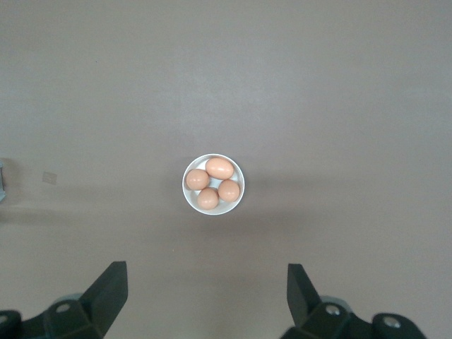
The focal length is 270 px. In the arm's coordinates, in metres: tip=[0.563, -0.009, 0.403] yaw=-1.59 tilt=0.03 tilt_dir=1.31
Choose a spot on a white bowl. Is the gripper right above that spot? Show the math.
White bowl: pixel (223, 207)
Where the gripper would land: (225, 180)
Offset right in the picture ≈ -0.004 m
Offset up in the picture ≈ -0.054 m
Picture right, in the arm's axes = (cos(yaw), sin(yaw)) = (cos(-1.59), sin(-1.59)) = (-0.019, -1.000)
Picture up, in the arm's axes = (-sin(yaw), cos(yaw)) = (1.000, -0.019)
Move = offset right × picture right + offset up × picture up = -0.004 × (-0.019, -1.000) + (-0.054) × (1.000, -0.019) = (-0.054, 0.005) m
New position = tip + move = (0.563, -0.009) + (-0.054, 0.005) = (0.509, -0.004) m
Distance to move = √((-0.054)² + 0.005²) = 0.054 m
Lined up (within 0.02 m)? 0.054 ≥ 0.02, so no
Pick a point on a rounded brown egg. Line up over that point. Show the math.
Rounded brown egg: pixel (228, 188)
Where the gripper would land: (225, 180)
Offset right in the picture ≈ 0.006 m
Offset up in the picture ≈ -0.015 m
Picture right, in the arm's axes = (cos(yaw), sin(yaw)) = (cos(-1.59), sin(-1.59)) = (-0.019, -1.000)
Picture up, in the arm's axes = (-sin(yaw), cos(yaw)) = (1.000, -0.019)
Move = offset right × picture right + offset up × picture up = 0.006 × (-0.019, -1.000) + (-0.015) × (1.000, -0.019) = (-0.015, -0.006) m
New position = tip + move = (0.563, -0.009) + (-0.015, -0.006) = (0.548, -0.015) m
Distance to move = √((-0.015)² + (-0.006)²) = 0.016 m
Lined up before moving (within 0.02 m)? 0.016 < 0.02, so yes
